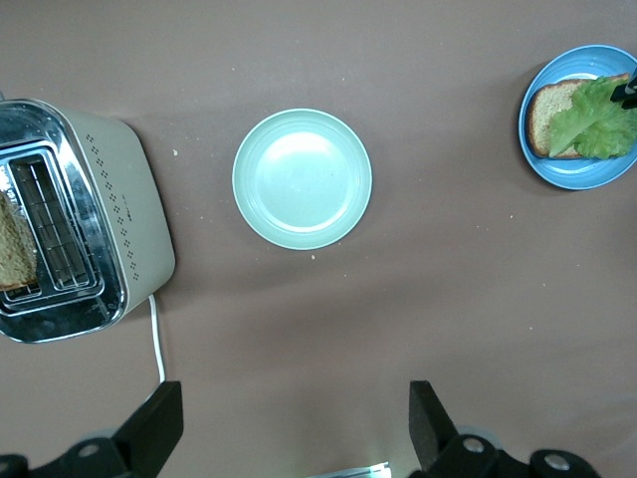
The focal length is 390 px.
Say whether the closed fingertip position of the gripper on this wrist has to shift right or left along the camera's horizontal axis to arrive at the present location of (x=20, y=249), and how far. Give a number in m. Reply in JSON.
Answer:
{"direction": "left", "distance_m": 0.303}

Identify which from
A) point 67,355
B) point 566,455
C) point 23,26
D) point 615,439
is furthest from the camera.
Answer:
point 615,439

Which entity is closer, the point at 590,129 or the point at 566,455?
the point at 566,455

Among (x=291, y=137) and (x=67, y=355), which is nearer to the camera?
(x=291, y=137)

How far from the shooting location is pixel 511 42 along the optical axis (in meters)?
0.548

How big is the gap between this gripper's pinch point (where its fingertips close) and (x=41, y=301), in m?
0.377

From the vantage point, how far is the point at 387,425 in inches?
25.99

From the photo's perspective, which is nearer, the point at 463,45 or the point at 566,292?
the point at 463,45

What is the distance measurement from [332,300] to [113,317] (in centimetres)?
31.2

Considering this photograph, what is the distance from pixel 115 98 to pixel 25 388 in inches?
19.17

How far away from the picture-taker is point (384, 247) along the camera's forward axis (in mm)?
599

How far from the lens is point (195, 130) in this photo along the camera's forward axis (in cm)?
55.3

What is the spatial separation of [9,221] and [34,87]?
253 millimetres

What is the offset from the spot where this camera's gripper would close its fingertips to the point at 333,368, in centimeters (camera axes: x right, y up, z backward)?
(3.0, -14.5, -47.1)

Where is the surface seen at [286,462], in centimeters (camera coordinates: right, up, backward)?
(-6.2, -38.2, -66.7)

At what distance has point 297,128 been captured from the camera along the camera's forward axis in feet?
1.794

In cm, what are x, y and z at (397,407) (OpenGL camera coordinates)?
(12.9, -28.0, -65.4)

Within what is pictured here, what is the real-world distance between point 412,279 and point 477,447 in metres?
0.519

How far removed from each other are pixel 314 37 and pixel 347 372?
0.515 metres

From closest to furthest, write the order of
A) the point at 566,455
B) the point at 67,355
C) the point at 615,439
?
the point at 566,455 → the point at 67,355 → the point at 615,439

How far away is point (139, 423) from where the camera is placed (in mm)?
117

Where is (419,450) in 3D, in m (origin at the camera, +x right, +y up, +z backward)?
(0.034, -0.071, -0.132)

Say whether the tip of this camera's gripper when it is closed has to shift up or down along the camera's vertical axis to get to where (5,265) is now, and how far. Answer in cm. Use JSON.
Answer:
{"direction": "up", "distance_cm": 4.0}

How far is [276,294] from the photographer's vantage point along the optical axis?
23.88 inches

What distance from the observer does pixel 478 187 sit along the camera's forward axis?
1.923 ft

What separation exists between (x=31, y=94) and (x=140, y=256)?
302 mm

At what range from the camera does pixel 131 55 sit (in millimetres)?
530
